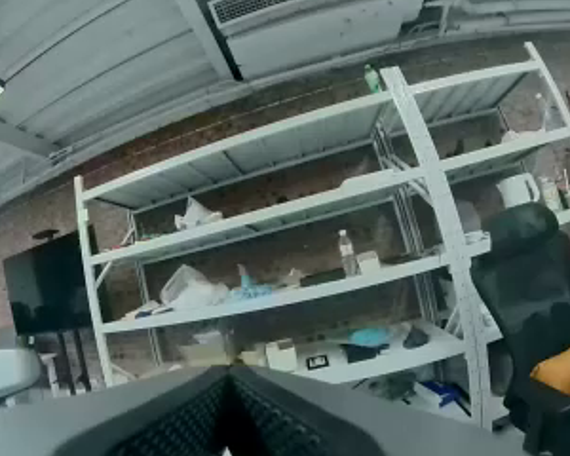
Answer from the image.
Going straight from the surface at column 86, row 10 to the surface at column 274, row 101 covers 1.42 m.
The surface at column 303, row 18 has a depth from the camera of 1.50 m.
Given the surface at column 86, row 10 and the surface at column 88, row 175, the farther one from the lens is the surface at column 88, row 175.
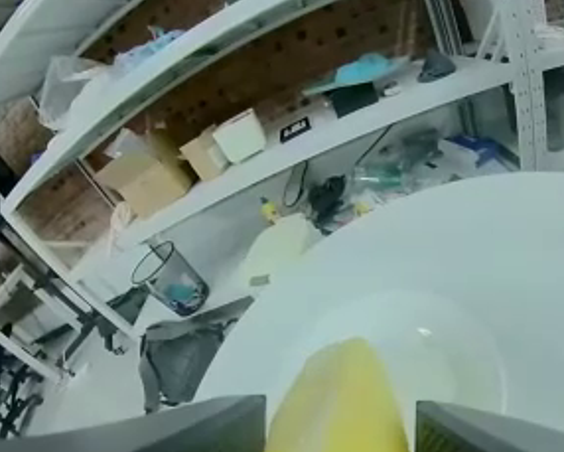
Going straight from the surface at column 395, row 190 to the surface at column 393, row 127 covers 0.37 m.
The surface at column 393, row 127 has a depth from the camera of 1.26 m.
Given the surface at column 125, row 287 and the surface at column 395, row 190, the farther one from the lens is the surface at column 125, row 287.
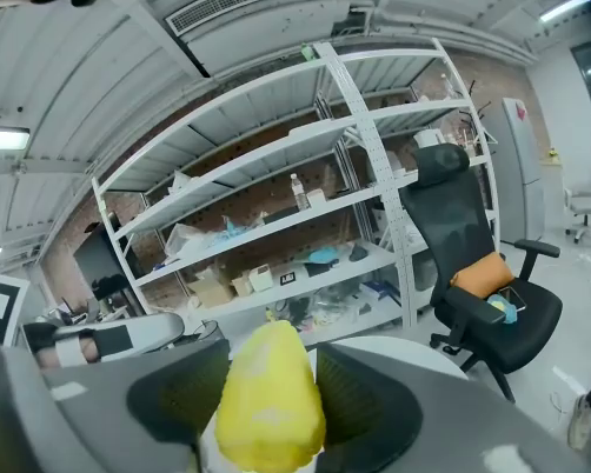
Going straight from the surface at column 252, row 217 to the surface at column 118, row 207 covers 1.76 m.
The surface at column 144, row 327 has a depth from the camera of 0.09 m.
